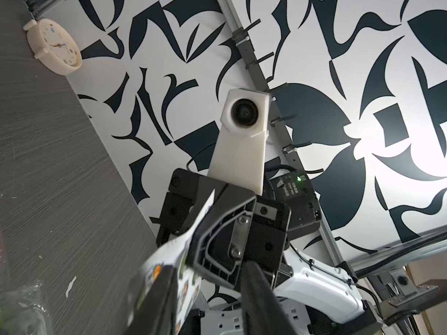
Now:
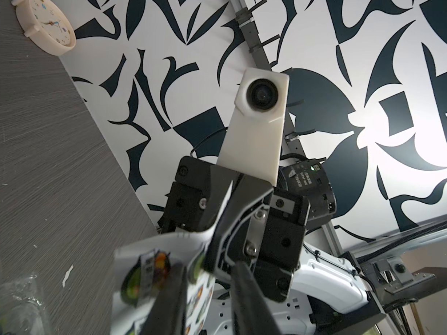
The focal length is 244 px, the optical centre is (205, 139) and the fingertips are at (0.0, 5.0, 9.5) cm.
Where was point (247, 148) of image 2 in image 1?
[234, 161]
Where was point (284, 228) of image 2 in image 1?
[267, 234]
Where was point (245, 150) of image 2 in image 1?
[232, 162]
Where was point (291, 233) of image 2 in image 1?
[274, 238]
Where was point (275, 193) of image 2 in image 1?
[259, 201]
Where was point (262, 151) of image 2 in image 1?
[247, 163]
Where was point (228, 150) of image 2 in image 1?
[216, 162]
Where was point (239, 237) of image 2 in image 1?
[222, 240]
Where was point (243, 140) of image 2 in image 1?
[229, 154]
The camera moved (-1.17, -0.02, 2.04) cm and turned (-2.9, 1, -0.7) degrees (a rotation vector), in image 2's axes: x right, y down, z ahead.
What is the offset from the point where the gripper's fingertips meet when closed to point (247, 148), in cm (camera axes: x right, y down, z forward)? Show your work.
In image 1: (234, 161)
Lens distortion: small
Without the rotation = (234, 161) rotated by (2.9, -1, 0.7) degrees = (229, 149)
Shift in x = 229 - 247 = -18 px
Pixels from centre = 229 - 205 = 24 px
Depth = (focal length × move right - pixels from centre × move ahead) / shift = (244 × (-1.17) - 24 × 2.04) / (-18) = (-285.48 - 48.96) / (-18) = -334.44 / (-18) = 18.6 cm
Right of the camera = (x - centre x) × depth / focal length = (247 - 205) × 18.6 / 244 = 3.2 cm
Down from the camera = (y - centre y) × depth / focal length = (148 - 139) × 18.6 / 244 = 0.7 cm
Offset = (right, down, depth) - fingertips = (3.2, 0.7, 18.6) - (0.0, 5.0, 9.5) = (3.2, -4.3, 9.1) cm
Between the fingers? no
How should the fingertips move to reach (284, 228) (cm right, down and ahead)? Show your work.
In image 1: (267, 234)
Lens distortion: small
Without the rotation = (267, 234) rotated by (2.9, -1, 0.7) degrees = (260, 220)
Shift in x = 260 - 284 = -24 px
Pixels from centre = 260 - 205 = 55 px
Depth = (focal length × move right - pixels from centre × move ahead) / shift = (244 × (-1.17) - 55 × 2.04) / (-24) = (-285.48 - 112.2) / (-24) = -397.68 / (-24) = 16.6 cm
Right of the camera ≈ 5.3 cm
Down from the camera ≈ 5.7 cm
Offset = (right, down, depth) - fingertips = (5.3, 5.7, 16.6) - (0.0, 5.0, 9.5) = (5.3, 0.7, 7.1) cm
Between the fingers? no
